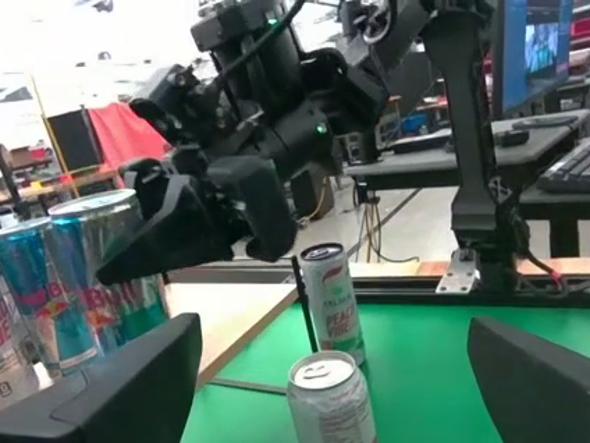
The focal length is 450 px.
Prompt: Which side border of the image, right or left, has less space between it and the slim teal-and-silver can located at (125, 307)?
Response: left

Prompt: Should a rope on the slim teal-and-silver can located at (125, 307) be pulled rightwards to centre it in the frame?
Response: yes

